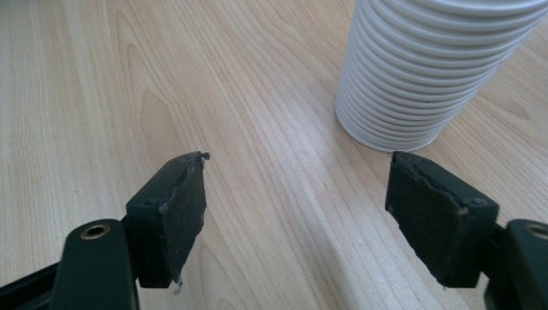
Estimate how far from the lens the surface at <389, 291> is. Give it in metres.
0.144 metres
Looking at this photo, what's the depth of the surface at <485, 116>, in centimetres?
18.6 centimetres
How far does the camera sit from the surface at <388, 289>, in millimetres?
144 millimetres
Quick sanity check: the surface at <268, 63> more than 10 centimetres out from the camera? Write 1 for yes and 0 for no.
1
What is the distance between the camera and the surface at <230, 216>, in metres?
0.167 metres
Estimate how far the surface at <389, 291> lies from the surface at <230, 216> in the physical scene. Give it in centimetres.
9.4 centimetres
